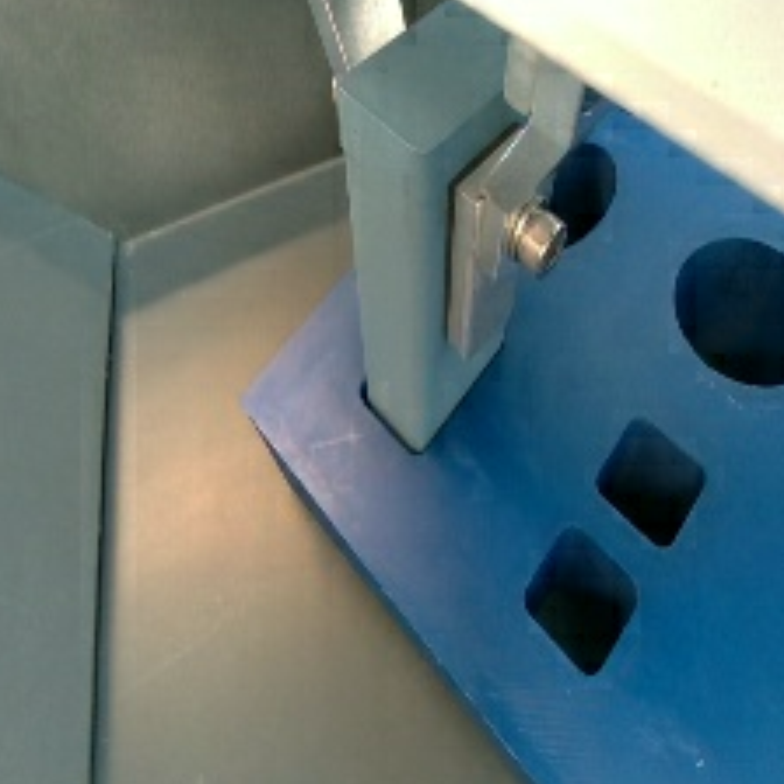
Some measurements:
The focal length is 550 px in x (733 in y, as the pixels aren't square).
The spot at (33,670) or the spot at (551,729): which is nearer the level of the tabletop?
The spot at (33,670)

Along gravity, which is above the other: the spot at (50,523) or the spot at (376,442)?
The spot at (376,442)

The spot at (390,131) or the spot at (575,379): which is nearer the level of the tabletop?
The spot at (575,379)

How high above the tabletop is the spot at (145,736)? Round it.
Approx. 0.00 m

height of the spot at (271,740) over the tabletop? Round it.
Approx. 0.00 m

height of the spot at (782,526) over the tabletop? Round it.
Approx. 0.05 m

